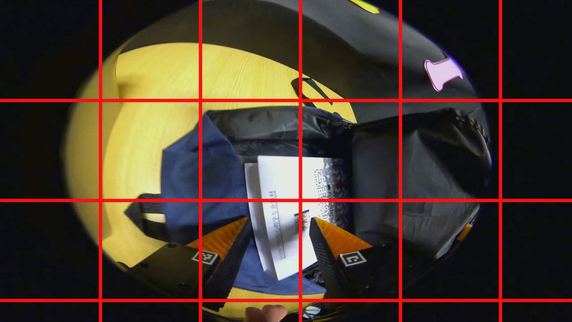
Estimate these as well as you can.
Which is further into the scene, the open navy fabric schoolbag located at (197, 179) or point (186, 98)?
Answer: Point (186, 98).
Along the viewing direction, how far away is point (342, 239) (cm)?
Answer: ~9.5 cm.
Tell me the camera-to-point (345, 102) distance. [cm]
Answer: ~45.2 cm.
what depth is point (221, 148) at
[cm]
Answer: ~13.5 cm.
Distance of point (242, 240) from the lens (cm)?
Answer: ~10.4 cm.
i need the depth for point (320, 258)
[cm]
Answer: ~9.2 cm.
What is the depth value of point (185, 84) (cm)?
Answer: ~14.8 cm.
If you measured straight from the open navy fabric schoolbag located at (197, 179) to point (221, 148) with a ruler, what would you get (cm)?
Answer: ~4.4 cm.
